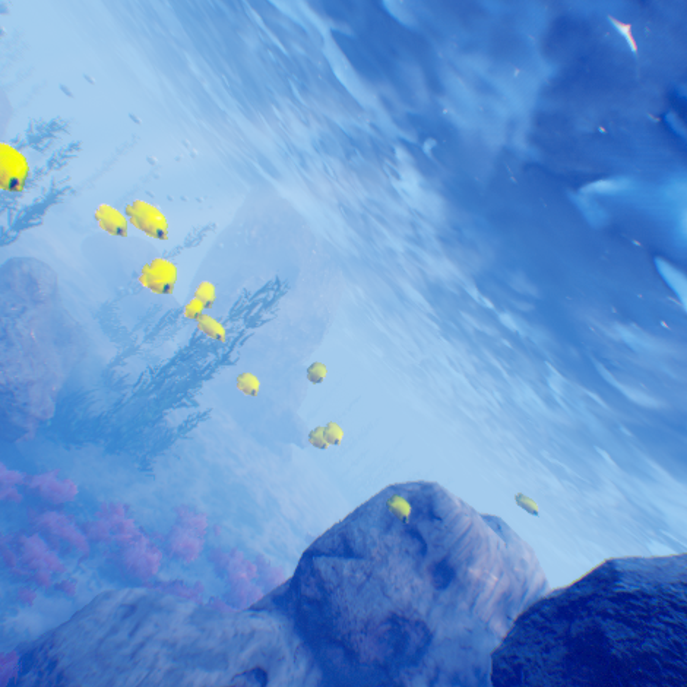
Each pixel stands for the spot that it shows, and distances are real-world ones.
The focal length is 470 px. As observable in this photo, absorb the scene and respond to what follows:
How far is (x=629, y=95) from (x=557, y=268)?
18.5ft

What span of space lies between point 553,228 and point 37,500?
1521 centimetres

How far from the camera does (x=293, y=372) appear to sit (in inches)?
1411

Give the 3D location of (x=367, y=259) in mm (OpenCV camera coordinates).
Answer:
(1422, -4878, 27042)

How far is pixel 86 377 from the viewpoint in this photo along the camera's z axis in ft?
60.1

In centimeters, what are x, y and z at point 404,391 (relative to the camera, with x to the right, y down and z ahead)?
(800, 621, 6133)

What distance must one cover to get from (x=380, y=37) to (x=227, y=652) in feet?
43.0

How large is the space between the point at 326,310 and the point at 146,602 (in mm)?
27675

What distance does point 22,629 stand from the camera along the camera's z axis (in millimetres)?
9632

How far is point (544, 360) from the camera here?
17771mm

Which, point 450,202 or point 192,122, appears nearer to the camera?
point 450,202

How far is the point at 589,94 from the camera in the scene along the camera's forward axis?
7857mm

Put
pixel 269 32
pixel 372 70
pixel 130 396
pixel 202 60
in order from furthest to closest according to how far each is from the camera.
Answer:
1. pixel 202 60
2. pixel 130 396
3. pixel 269 32
4. pixel 372 70

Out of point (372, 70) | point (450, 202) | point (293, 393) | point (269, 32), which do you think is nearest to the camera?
point (372, 70)

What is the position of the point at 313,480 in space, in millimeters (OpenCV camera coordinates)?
(-2376, 10985, 37821)

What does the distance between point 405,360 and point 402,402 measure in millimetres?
33344

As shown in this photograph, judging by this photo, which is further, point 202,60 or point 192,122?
point 192,122

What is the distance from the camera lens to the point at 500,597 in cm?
903

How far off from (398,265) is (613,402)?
37.6ft

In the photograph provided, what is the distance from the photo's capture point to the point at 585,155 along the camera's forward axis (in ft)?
29.2

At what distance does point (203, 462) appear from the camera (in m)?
21.2

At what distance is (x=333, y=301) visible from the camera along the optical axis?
36896mm

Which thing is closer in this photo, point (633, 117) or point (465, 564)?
point (633, 117)
